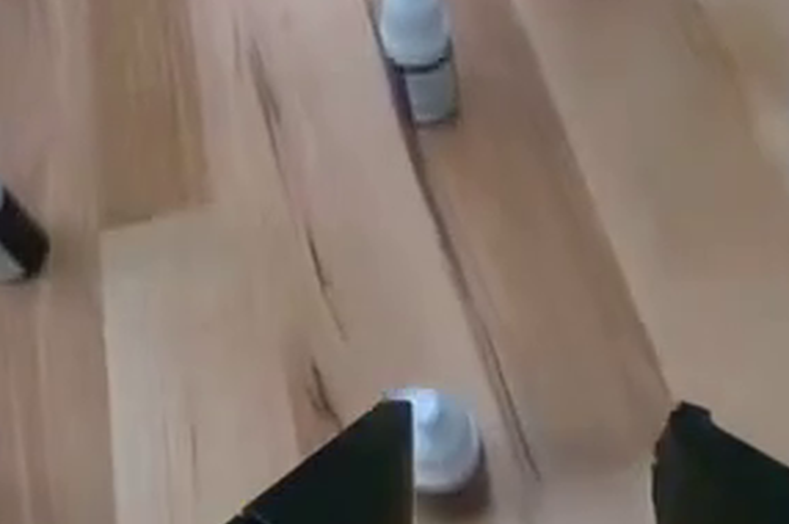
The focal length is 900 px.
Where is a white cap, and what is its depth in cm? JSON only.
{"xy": [445, 428], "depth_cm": 17.6}
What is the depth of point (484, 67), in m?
0.265
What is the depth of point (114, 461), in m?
0.214
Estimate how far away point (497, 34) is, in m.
0.271
